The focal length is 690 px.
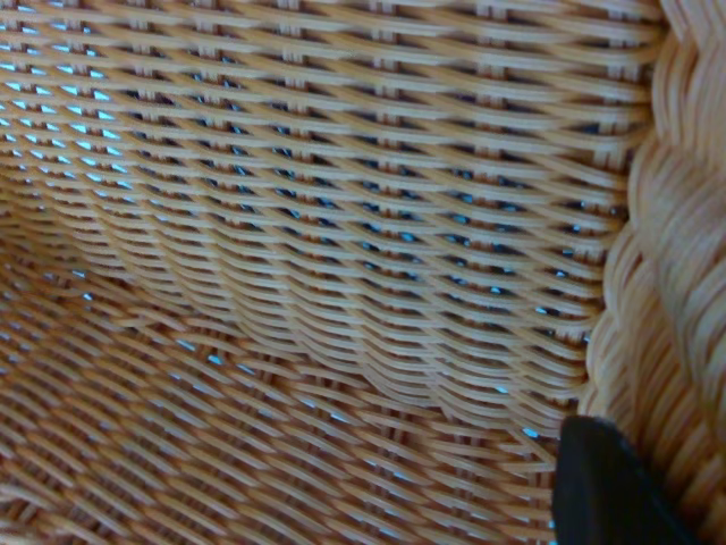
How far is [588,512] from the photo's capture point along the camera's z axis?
9.4cm

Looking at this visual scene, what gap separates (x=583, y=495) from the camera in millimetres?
99

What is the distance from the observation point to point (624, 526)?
90mm

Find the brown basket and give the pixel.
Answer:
[294,260]
